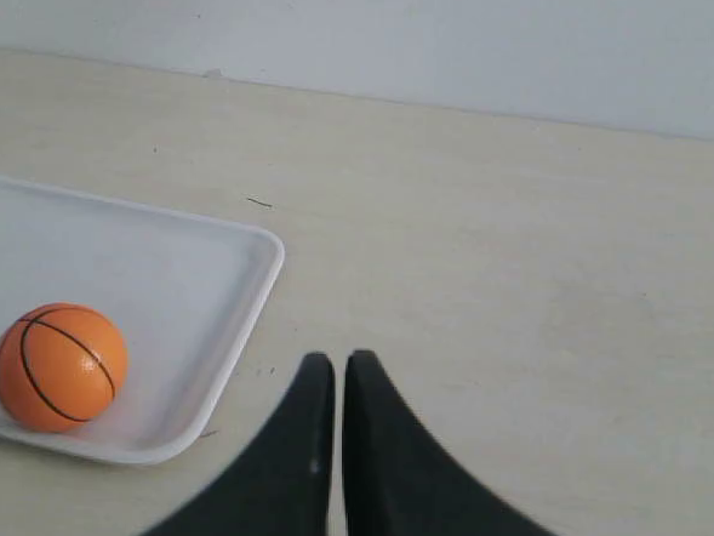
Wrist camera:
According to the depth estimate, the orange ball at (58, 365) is 271 millimeters from the camera.
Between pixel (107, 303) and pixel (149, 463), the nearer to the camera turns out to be pixel (149, 463).
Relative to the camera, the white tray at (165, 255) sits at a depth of 413 millimeters.
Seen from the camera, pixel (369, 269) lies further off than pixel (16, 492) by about 147 millimeters.
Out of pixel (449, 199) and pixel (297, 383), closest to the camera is pixel (297, 383).
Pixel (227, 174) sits 506 millimeters from the camera.
